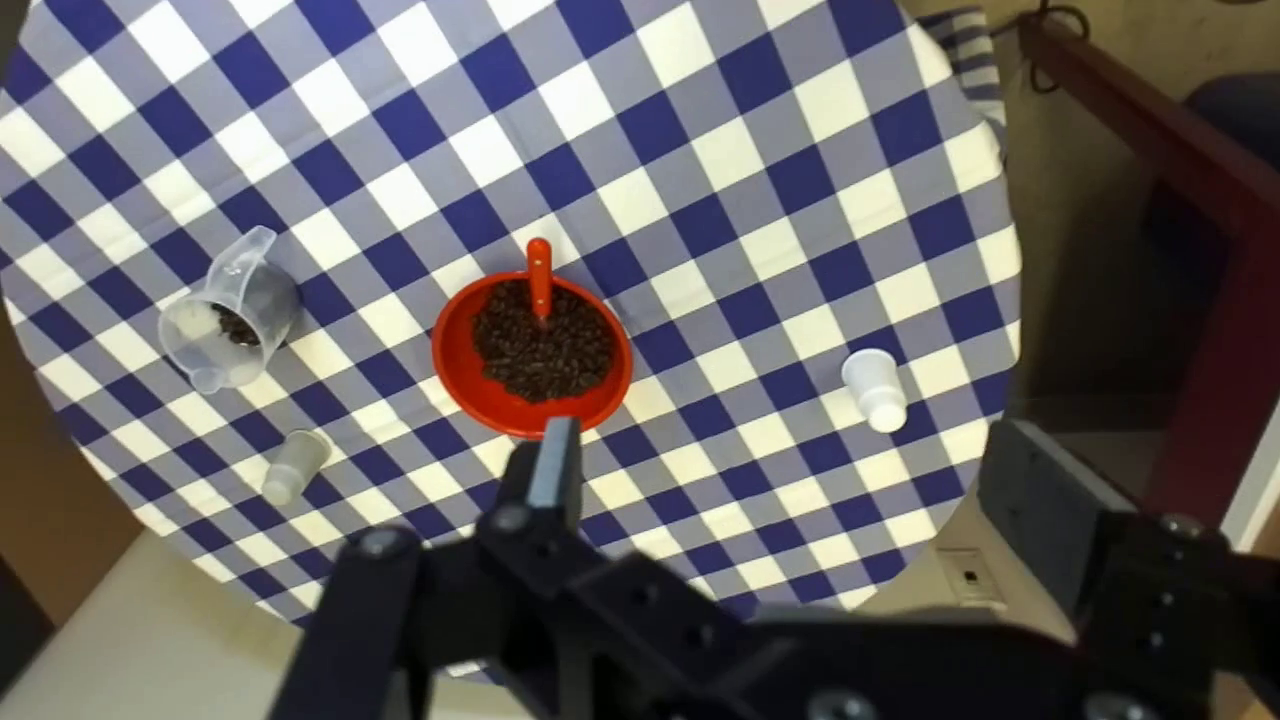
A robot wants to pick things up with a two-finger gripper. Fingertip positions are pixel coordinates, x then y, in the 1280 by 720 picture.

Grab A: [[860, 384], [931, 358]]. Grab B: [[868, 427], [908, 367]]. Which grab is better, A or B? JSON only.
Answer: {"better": "B", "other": "slips"}

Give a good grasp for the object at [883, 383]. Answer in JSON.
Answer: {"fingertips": [[842, 402], [912, 381]]}

